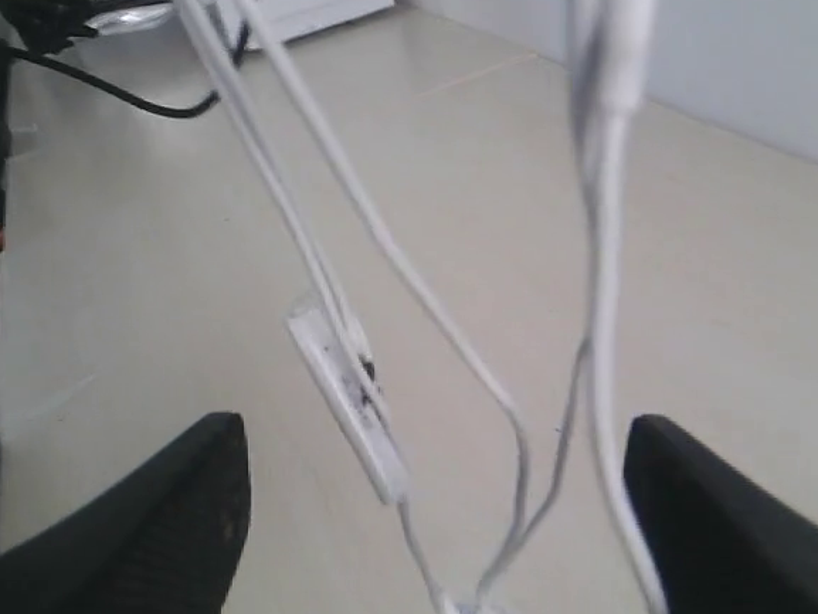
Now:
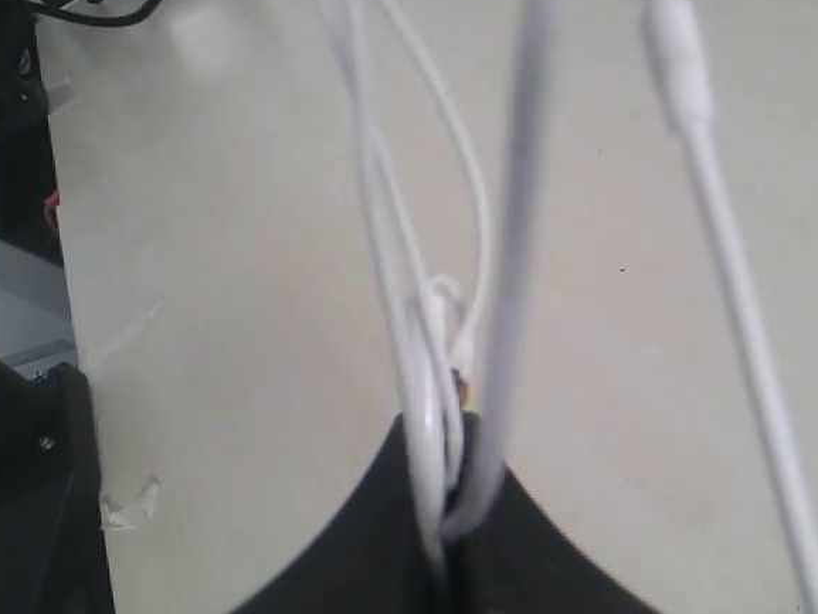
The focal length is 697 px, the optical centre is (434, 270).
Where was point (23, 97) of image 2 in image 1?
out of view
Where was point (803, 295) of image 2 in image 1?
hidden
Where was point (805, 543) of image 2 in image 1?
out of view
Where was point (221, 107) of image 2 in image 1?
[192, 189]
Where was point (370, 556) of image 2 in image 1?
on the gripper
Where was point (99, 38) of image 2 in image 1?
[77, 95]
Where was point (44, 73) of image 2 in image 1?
[11, 114]
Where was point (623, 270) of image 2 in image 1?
[555, 423]
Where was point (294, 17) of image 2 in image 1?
[278, 120]
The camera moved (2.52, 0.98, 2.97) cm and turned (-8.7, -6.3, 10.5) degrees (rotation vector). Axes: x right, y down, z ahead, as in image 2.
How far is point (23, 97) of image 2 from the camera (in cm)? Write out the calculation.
In image 1: out of view, so can't triangulate
Estimated depth ≈ 101.5 cm
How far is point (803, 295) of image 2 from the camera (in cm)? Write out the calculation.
In image 1: hidden, so can't triangulate
Estimated depth ≈ 35.7 cm
